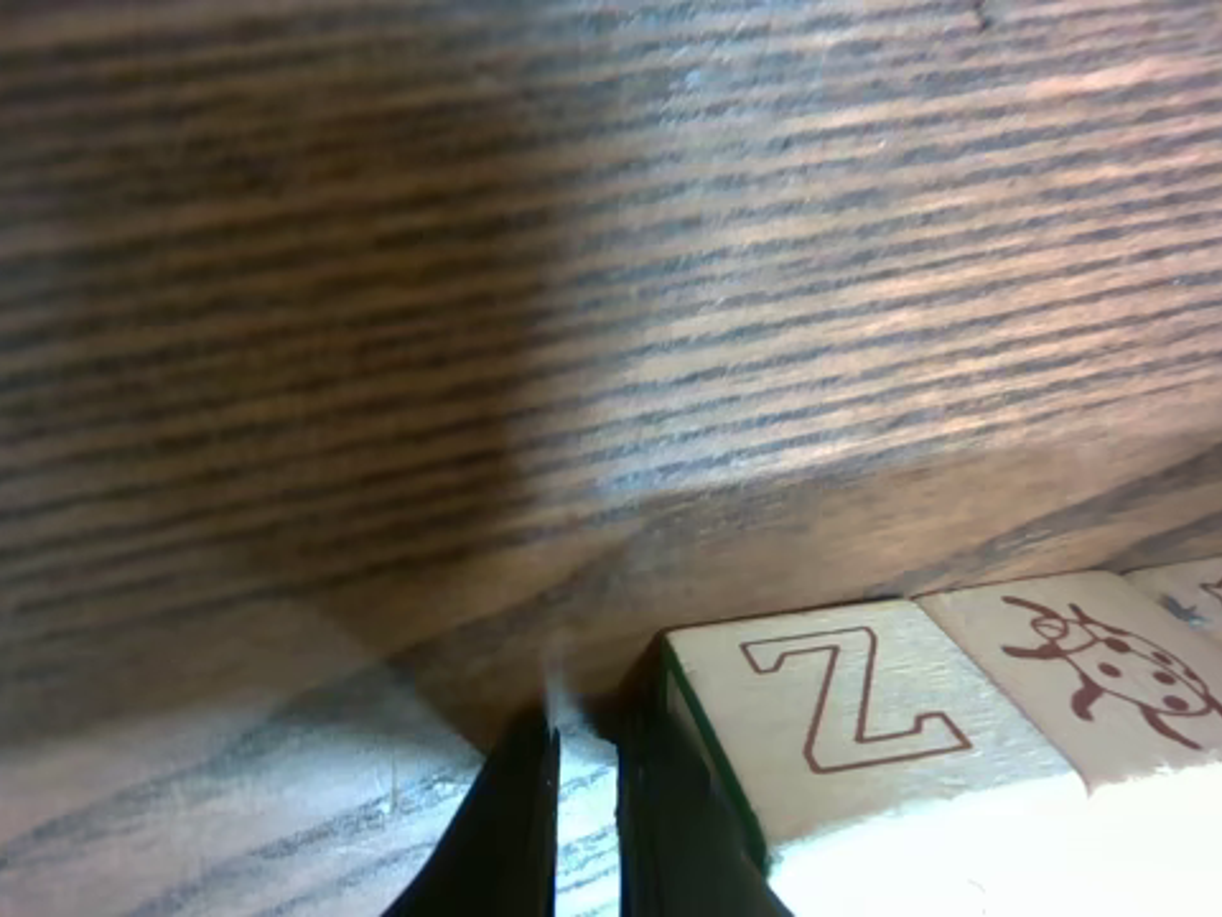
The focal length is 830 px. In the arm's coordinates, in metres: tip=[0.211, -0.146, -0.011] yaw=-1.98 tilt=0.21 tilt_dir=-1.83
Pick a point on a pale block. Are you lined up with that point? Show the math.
Pale block: at (910, 793)
Where the gripper would land: (568, 739)
Error right in the image ~ 0.025 m
Error up in the image ~ 0.014 m, ignoring height (the point only appears below the landing spot because of the viewpoint)
Image right, in the arm's axes = (cos(yaw), sin(yaw)) = (cos(-1.98), sin(-1.98)) = (-0.398, -0.917)
Image up, in the arm's axes = (-sin(yaw), cos(yaw)) = (0.917, -0.398)
Move = error right * image right + error up * image up = 0.025 * (-0.398, -0.917) + 0.014 * (0.917, -0.398) = (0.003, -0.028) m
New position = tip + move = (0.211, -0.146) + (0.003, -0.028) = (0.214, -0.174) m
Distance to move = sqrt(0.003**2 + (-0.028)**2) = 0.028 m
Lined up (within 0.02 m)? 0.028 >= 0.02, so no
